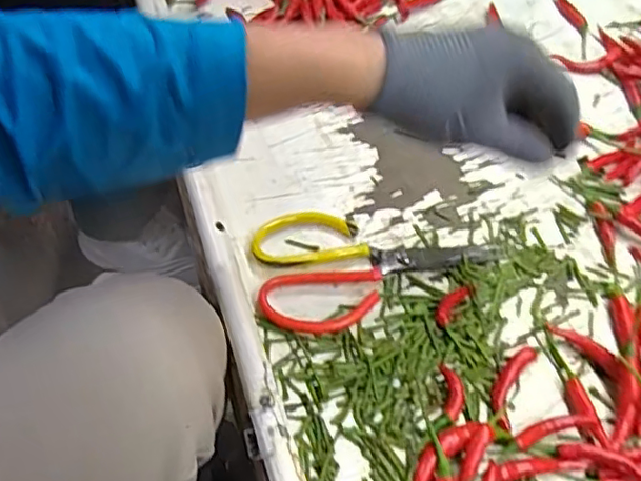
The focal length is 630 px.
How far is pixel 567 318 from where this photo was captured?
17.64 inches

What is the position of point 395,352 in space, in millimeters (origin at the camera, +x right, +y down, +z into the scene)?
(47, 73, 413)

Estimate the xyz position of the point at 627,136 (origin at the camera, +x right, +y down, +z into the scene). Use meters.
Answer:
(0.252, -0.085, 0.560)

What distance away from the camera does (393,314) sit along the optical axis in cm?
43.5

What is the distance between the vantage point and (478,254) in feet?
1.526

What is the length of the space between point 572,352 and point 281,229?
0.211 meters

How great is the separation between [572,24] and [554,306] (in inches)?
13.66

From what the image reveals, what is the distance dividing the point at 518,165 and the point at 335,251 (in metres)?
0.178

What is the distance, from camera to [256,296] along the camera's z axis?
429 millimetres

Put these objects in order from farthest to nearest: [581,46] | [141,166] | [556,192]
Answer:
[581,46] > [556,192] > [141,166]

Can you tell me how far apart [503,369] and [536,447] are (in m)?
0.051

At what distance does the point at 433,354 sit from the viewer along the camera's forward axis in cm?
41.4

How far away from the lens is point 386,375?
15.78 inches

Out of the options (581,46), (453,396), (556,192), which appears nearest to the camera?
(453,396)

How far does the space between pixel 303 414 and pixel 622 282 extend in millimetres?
248

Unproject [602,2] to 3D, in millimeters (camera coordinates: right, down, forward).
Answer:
(282, -240, 687)

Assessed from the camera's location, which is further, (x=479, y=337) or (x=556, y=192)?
(x=556, y=192)

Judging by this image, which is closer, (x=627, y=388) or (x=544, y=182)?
(x=627, y=388)

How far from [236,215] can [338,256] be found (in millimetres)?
83

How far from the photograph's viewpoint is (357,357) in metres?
0.408

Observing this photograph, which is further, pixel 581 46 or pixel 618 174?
pixel 581 46

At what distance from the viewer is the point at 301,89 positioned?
0.337 metres

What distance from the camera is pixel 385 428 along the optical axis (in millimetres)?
380
